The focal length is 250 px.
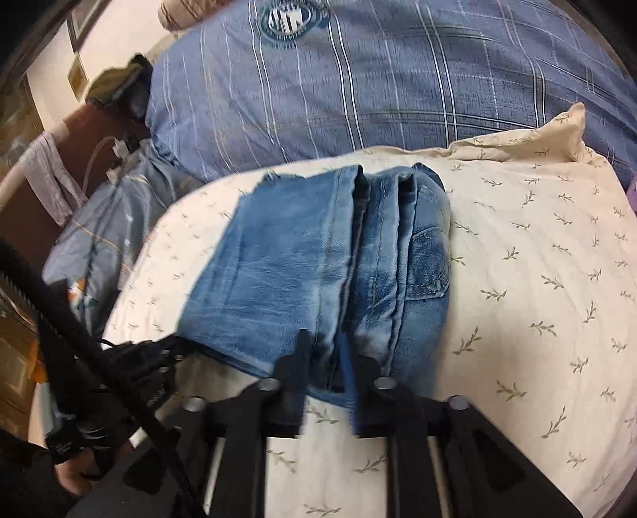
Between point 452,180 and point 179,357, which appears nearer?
point 179,357

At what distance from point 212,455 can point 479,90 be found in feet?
1.571

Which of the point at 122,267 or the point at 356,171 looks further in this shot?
the point at 122,267

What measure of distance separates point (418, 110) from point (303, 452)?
0.454 metres

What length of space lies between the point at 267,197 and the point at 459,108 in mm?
329

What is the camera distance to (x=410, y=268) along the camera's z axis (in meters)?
0.147

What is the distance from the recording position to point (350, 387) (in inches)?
3.18

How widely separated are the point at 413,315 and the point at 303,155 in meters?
0.393

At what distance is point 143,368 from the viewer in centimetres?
13.1

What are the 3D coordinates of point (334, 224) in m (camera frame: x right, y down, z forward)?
(0.008, -0.034, 0.170)

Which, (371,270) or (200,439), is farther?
(371,270)

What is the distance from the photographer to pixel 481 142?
27.9 centimetres

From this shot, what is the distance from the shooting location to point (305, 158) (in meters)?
0.428

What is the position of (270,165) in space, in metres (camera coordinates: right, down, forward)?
(-0.107, -0.220, 0.465)

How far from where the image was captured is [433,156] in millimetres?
323

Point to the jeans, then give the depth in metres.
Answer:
(319, 259), 0.163 metres

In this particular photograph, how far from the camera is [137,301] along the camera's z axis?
0.304 meters

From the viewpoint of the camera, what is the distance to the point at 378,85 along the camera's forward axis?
0.307 m
